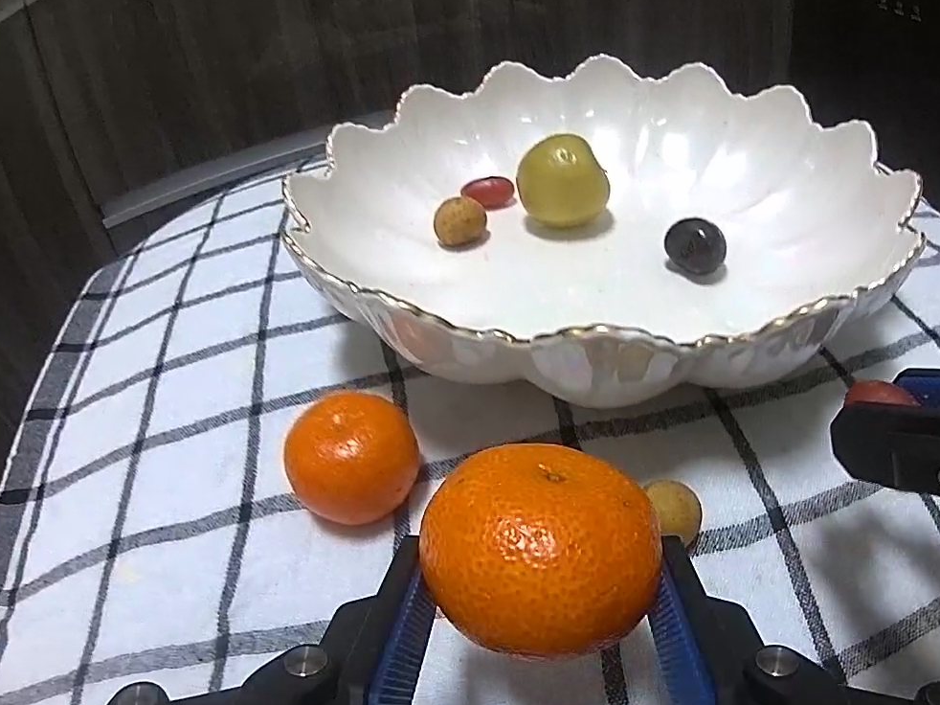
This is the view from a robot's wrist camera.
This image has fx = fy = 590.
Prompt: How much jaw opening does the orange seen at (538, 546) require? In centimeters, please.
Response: approximately 4.3 centimetres

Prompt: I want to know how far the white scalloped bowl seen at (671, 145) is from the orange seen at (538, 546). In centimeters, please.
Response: approximately 31.0 centimetres

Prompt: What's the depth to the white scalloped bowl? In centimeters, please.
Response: approximately 33.1 centimetres

